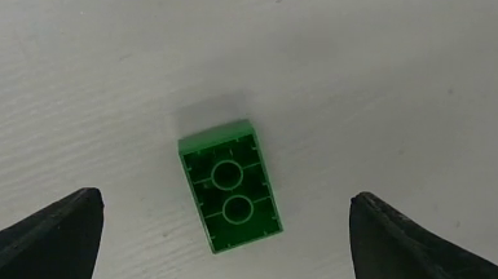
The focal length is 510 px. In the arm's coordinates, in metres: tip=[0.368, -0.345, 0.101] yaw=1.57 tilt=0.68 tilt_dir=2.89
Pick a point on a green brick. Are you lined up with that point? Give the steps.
Green brick: at (221, 158)
Spot straight below the gripper: (199, 154)
Error right in the picture ≈ 0.009 m
Error up in the picture ≈ -0.002 m
Picture right, in the arm's axes = (cos(yaw), sin(yaw)) = (cos(1.57), sin(1.57)) = (0.001, 1.000)
Picture up, in the arm's axes = (-sin(yaw), cos(yaw)) = (-1.000, 0.001)
Move = error right · picture right + error up · picture up = 0.009 · (0.001, 1.000) + (-0.002) · (-1.000, 0.001) = (0.002, 0.009) m
New position = tip + move = (0.368, -0.345) + (0.002, 0.009) = (0.370, -0.336) m
Length of the move = √(0.002² + 0.009²) = 0.009 m
Lined up (within 0.02 m)? 0.009 < 0.02, so yes
